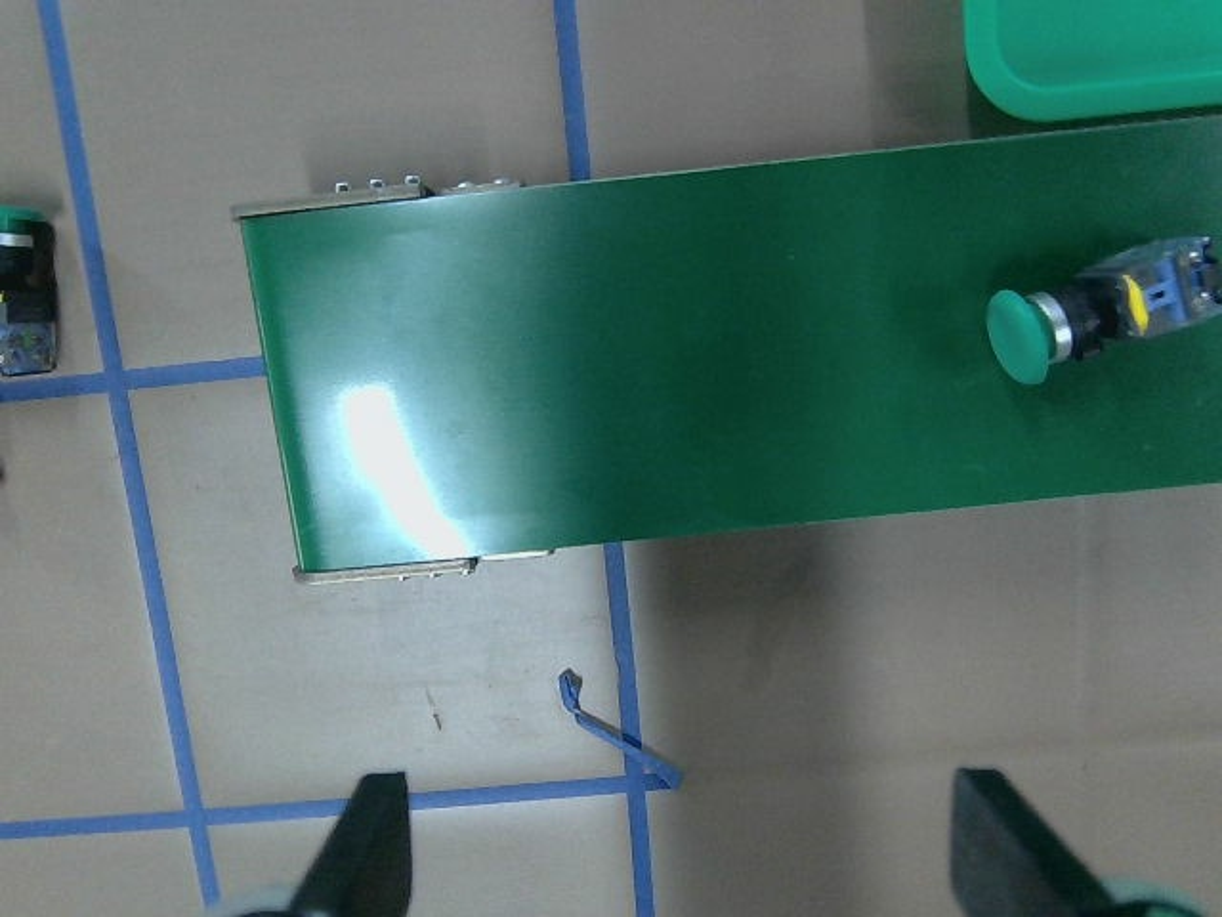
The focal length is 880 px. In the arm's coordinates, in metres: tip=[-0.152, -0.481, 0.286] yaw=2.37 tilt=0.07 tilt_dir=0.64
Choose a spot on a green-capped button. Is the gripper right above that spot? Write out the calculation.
Green-capped button: at (1020, 333)
Where the gripper would land: (650, 510)
Offset right in the image ≈ 0.142 m
Offset up in the image ≈ 0.073 m
Image right, in the arm's axes = (cos(yaw), sin(yaw)) = (cos(2.37), sin(2.37)) = (-0.717, 0.697)
Image up, in the arm's axes = (-sin(yaw), cos(yaw)) = (-0.697, -0.717)
Move = offset right × image right + offset up × image up = 0.142 × (-0.717, 0.697) + 0.073 × (-0.697, -0.717) = (-0.153, 0.047) m
New position = tip + move = (-0.152, -0.481) + (-0.153, 0.047) = (-0.305, -0.434) m
Distance to move = √((-0.153)² + 0.047²) = 0.160 m
Lined up (within 0.02 m)? 0.160 ≥ 0.02, so no
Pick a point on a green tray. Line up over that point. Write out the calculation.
Green tray: at (1045, 58)
Where the gripper would land: (650, 510)
Offset right in the image ≈ 0.188 m
Offset up in the image ≈ 0.198 m
Image right, in the arm's axes = (cos(yaw), sin(yaw)) = (cos(2.37), sin(2.37)) = (-0.717, 0.697)
Image up, in the arm's axes = (-sin(yaw), cos(yaw)) = (-0.697, -0.717)
Move = offset right × image right + offset up × image up = 0.188 × (-0.717, 0.697) + 0.198 × (-0.697, -0.717) = (-0.273, -0.011) m
New position = tip + move = (-0.152, -0.481) + (-0.273, -0.011) = (-0.425, -0.492) m
Distance to move = √((-0.273)² + (-0.011)²) = 0.273 m
Already lined up (within 0.02 m)? 0.273 ≥ 0.02, so no
